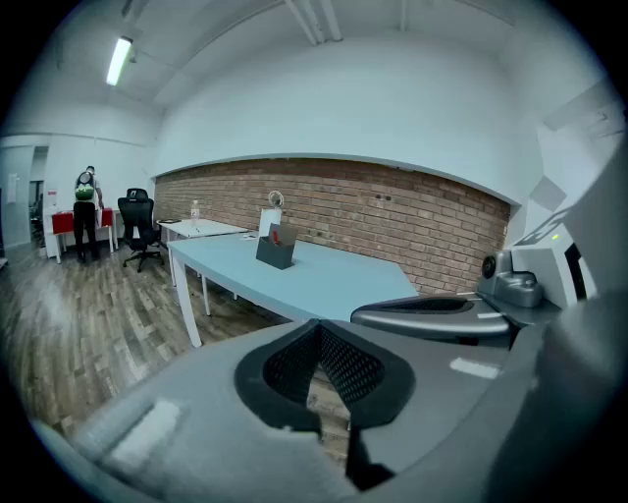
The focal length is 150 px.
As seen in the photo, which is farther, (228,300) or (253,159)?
(228,300)

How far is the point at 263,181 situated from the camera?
1.199 m

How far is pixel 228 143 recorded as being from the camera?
112.2 cm

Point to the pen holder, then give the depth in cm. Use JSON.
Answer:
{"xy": [276, 251], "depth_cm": 56.2}

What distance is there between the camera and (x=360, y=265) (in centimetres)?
76.5

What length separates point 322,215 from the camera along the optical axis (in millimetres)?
1085

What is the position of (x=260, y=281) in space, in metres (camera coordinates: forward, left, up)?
(0.438, 0.171, -0.099)

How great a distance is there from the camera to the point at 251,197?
1263 millimetres

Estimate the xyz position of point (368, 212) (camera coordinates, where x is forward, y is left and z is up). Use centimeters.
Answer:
(97.9, -36.7, 25.7)

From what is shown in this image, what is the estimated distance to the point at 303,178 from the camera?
108.6 centimetres

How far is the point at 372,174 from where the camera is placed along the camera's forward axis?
0.928 metres

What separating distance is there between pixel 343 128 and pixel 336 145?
14.2 centimetres

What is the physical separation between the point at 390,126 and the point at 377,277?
935 millimetres

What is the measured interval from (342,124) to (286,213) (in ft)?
2.566

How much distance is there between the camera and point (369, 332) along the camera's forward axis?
0.081 metres

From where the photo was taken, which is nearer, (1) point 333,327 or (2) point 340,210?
(1) point 333,327

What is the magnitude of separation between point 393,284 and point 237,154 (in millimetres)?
1520
